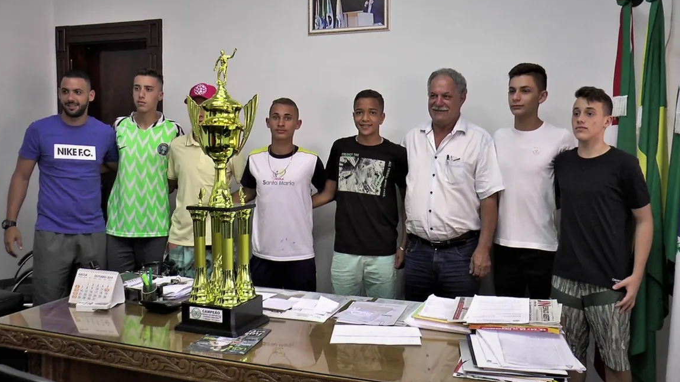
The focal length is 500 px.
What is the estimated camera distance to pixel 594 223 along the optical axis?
80.8 inches

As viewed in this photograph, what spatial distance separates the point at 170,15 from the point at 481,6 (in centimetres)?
210

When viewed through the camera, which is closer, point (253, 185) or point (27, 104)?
point (253, 185)

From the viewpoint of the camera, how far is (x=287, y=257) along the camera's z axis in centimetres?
264

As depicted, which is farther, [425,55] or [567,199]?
[425,55]

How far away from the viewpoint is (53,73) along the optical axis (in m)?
3.78

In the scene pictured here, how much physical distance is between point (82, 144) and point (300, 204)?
1.29m

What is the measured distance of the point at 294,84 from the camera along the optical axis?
129 inches

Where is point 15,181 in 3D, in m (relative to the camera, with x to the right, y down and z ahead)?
(-1.87, -0.06, 2.89)

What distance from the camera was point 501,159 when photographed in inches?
96.4

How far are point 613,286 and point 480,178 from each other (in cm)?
73

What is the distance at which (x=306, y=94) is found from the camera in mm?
3246

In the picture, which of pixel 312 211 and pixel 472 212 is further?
pixel 312 211

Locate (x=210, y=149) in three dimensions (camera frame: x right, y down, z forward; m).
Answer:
(-0.43, -0.14, 1.67)

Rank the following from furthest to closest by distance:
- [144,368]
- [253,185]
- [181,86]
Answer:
[181,86], [253,185], [144,368]

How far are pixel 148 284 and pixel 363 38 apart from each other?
6.53 feet

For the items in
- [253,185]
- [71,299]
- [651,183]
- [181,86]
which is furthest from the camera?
[181,86]

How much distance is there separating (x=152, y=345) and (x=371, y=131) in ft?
4.98

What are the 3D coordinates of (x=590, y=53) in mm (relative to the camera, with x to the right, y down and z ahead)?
(1350, -743, 2715)

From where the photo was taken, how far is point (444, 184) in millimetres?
2452

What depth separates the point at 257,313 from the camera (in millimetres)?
1689

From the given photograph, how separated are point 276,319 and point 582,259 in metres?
1.27

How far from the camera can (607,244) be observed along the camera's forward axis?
2030 mm
